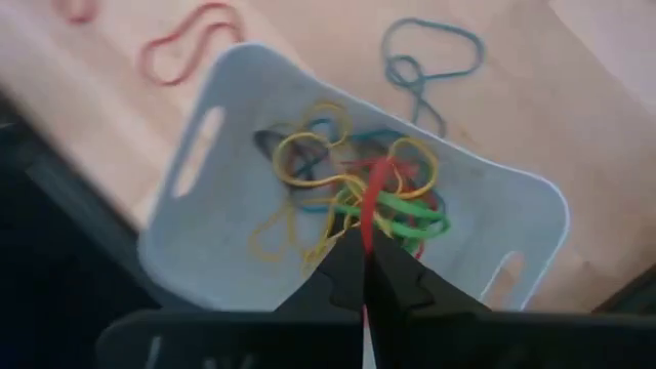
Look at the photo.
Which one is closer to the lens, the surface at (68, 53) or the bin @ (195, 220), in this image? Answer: the bin @ (195, 220)
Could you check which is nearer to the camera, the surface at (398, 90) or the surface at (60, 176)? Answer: the surface at (398, 90)
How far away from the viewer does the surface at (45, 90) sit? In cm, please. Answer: 26.0 cm
